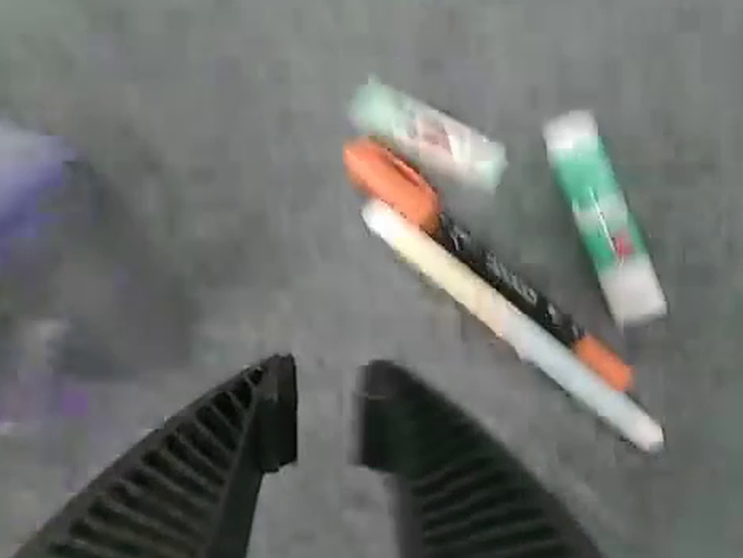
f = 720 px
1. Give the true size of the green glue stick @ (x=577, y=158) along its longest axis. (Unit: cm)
8.7 cm
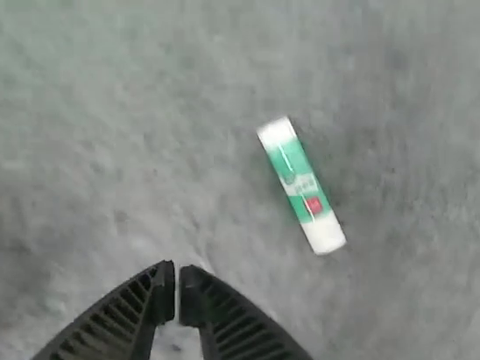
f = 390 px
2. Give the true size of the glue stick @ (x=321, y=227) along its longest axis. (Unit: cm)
8.5 cm
